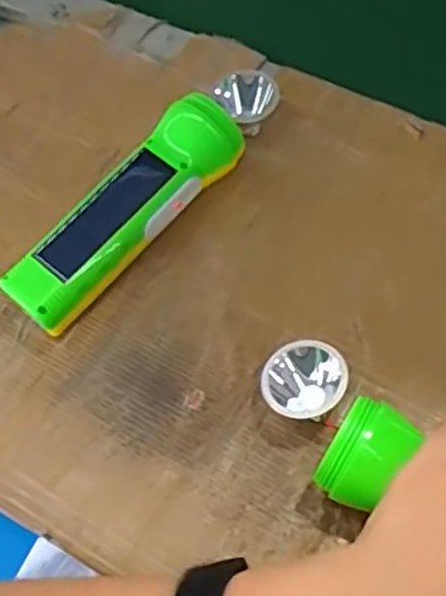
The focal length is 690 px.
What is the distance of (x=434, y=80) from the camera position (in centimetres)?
92.6

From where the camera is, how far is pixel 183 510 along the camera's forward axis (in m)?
0.36

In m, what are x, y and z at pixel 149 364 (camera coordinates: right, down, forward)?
(-0.042, 0.038, 0.399)

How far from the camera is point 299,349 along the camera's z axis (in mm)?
359

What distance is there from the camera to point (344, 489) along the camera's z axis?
320mm

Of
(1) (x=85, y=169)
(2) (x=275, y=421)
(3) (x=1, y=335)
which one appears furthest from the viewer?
(1) (x=85, y=169)

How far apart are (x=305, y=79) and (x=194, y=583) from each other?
1.107 feet

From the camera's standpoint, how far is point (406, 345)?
393 mm

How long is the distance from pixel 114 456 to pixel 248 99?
0.24 m

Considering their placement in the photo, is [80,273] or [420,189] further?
[420,189]

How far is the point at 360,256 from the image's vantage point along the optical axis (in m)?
0.42

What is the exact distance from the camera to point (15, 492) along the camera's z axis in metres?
0.37

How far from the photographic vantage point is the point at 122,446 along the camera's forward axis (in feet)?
1.23

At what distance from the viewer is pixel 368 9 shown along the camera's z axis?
86.2 centimetres

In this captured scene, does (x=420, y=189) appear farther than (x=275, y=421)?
Yes

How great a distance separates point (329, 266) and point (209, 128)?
0.359ft

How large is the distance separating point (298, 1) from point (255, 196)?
50.4 centimetres

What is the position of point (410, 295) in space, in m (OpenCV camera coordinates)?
(0.111, -0.002, 0.404)

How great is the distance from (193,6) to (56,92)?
14.68 inches

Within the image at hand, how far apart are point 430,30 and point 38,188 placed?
2.076ft

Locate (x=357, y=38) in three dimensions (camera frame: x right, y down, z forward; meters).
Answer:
(0.174, -0.335, 0.886)

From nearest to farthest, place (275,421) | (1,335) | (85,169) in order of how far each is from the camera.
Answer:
(275,421), (1,335), (85,169)
